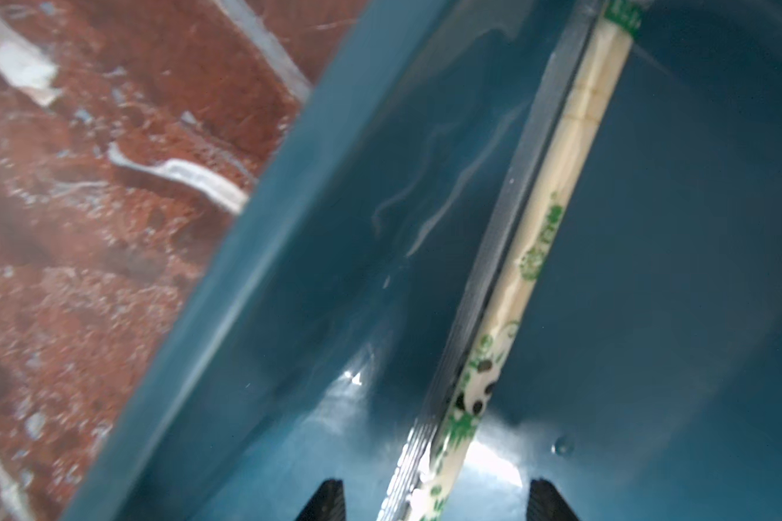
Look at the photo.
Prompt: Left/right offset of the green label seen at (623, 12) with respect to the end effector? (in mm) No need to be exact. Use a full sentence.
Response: The TCP must translate sideways to align with the green label seen at (623, 12), by 40 mm to the right.

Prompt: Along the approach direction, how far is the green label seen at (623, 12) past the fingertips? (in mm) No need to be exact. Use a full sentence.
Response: Counting only the direction the gripper points, the green label seen at (623, 12) is ahead of the jaw tips by 36 mm.

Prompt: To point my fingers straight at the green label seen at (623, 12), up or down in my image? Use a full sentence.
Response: In the camera picture, the jaws need to travel toward the green label seen at (623, 12) by going up.

